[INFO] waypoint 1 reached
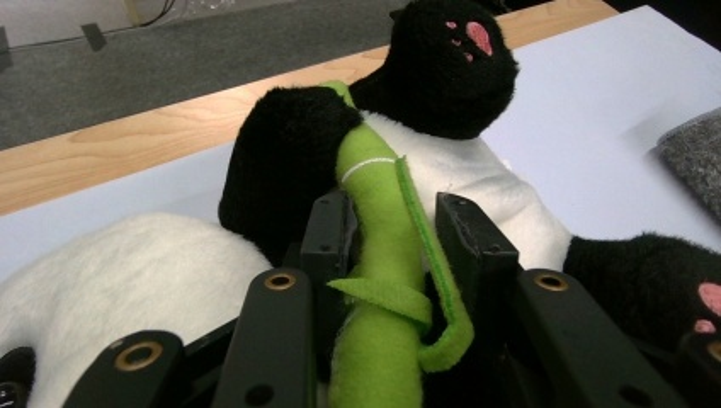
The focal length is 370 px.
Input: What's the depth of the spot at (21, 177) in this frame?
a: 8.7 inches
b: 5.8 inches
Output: a
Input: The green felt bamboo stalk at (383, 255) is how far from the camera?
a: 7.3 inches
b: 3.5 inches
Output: b
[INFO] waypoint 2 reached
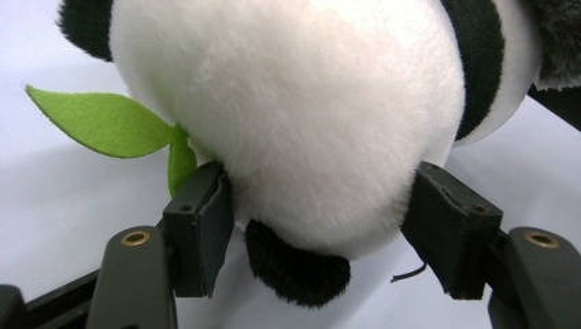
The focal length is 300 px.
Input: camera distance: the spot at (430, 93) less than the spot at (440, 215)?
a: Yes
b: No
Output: b
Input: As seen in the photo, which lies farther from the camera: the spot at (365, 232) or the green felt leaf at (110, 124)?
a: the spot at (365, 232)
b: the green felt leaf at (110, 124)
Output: a
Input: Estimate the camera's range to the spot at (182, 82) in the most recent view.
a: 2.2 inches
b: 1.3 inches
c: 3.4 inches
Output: c
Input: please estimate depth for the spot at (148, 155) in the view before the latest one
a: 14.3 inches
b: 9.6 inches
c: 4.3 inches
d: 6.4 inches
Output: b
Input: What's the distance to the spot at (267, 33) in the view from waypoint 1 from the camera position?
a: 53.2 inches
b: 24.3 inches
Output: a
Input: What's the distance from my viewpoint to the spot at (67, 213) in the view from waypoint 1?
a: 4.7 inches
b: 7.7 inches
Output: b
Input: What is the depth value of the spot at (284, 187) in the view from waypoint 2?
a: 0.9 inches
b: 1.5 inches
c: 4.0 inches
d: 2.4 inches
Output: c
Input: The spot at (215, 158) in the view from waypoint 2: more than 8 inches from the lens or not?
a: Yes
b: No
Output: b
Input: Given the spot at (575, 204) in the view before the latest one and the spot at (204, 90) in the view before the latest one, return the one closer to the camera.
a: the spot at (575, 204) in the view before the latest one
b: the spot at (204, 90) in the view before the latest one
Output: a
